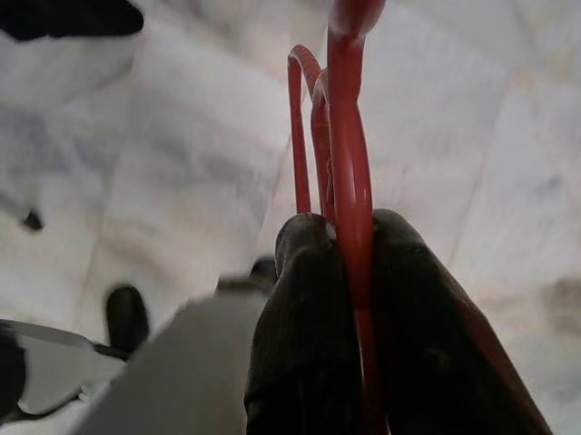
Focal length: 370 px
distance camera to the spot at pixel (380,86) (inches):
24.2
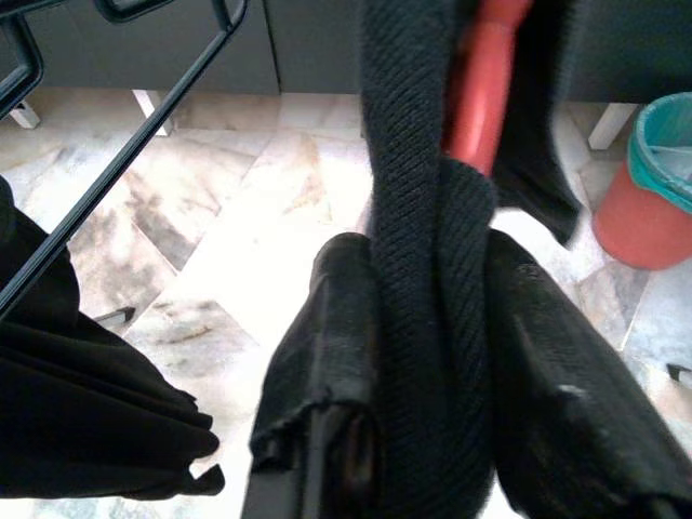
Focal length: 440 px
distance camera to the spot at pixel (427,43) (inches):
2.8
